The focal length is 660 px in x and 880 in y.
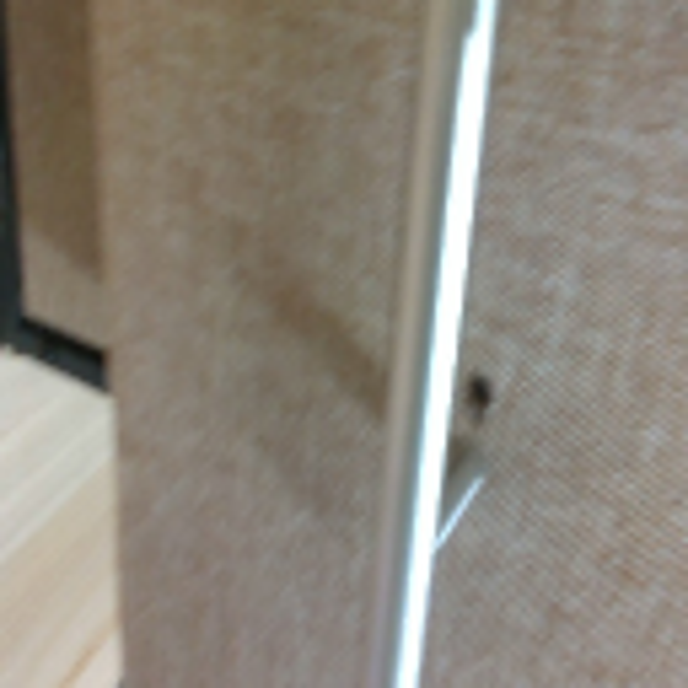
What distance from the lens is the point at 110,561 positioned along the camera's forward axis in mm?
596

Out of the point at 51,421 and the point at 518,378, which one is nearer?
the point at 518,378

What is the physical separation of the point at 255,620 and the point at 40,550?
384mm

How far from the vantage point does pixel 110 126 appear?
172mm

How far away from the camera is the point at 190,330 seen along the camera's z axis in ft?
0.573

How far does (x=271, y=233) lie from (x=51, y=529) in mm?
429

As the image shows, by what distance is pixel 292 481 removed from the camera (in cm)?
17.1

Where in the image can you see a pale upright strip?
(443, 325)

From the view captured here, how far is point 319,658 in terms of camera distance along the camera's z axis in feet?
0.586

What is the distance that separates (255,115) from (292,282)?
1.19 inches

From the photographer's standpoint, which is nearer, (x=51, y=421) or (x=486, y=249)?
(x=486, y=249)

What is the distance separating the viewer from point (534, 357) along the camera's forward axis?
0.139 m

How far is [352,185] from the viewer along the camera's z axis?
0.149 meters

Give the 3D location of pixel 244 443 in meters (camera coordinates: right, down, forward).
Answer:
(-0.026, 0.020, 0.175)

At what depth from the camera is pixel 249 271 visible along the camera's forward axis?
16.4 cm

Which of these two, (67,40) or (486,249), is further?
(67,40)

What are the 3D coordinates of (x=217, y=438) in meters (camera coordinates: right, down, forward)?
(-0.034, 0.019, 0.178)

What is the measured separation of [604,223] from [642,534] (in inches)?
1.93
